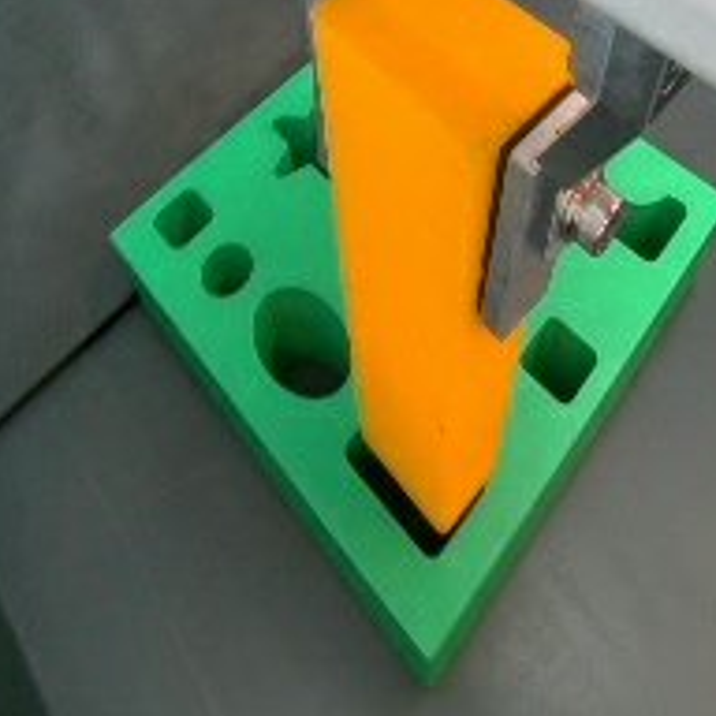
Does the spot at [65, 80] lie beyond 20 cm of the camera? Reply YES or NO. Answer: YES
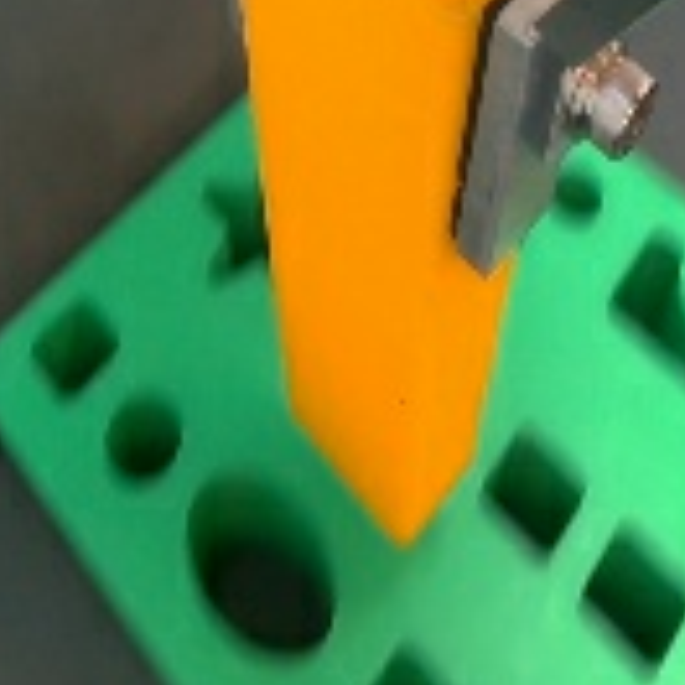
Does the spot at [448, 225] lie beyond 6.9 cm of the camera? Reply YES or NO. Answer: YES
